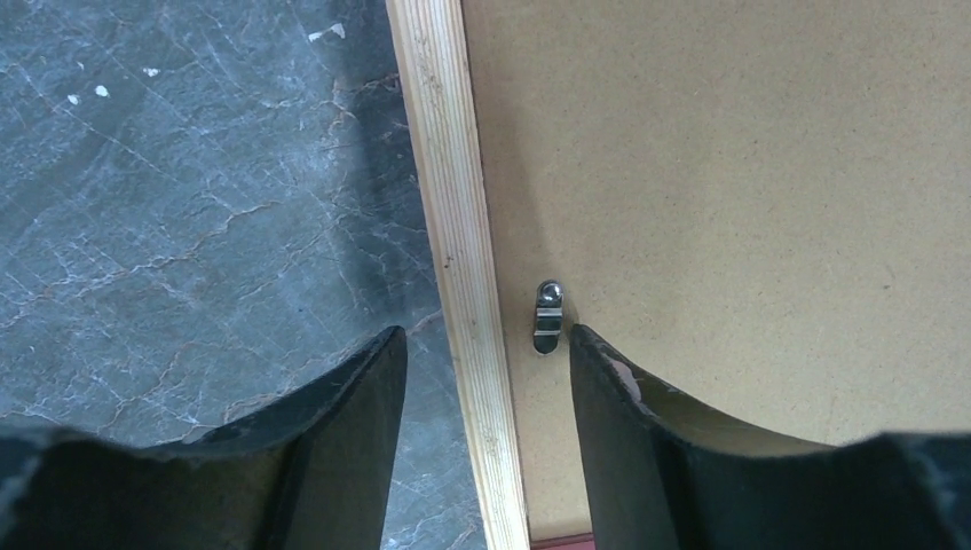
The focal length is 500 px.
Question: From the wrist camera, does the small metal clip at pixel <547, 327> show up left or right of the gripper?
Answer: right

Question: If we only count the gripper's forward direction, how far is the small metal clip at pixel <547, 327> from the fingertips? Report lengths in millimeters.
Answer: 8

